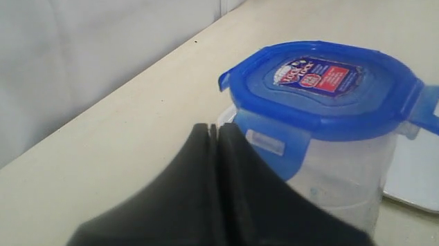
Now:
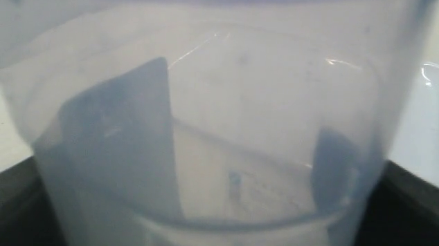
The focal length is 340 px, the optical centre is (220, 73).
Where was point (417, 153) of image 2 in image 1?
[434, 175]
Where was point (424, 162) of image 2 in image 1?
out of view
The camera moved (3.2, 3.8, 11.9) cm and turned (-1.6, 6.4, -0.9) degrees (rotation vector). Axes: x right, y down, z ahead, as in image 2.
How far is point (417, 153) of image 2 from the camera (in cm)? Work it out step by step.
Same point in image 1: (434, 175)
Lens distortion: small
With the camera's turn undone = (434, 175) rotated by (1.6, -6.4, 0.9) degrees = (381, 162)
Disparity in x = 381 - 417 = -36 px
Pixels from centre = 381 - 220 = 161 px
Depth = (focal length * move right - pixels from centre * move ahead) / disparity = (340 * 3.2 - 161 * 11.9) / (-36) = (1088 - 1915.9) / (-36) = -827.9 / (-36) = 23.0 cm
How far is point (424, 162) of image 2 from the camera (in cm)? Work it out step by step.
Same point in image 1: out of view, so can't triangulate
Depth: about 21.7 cm
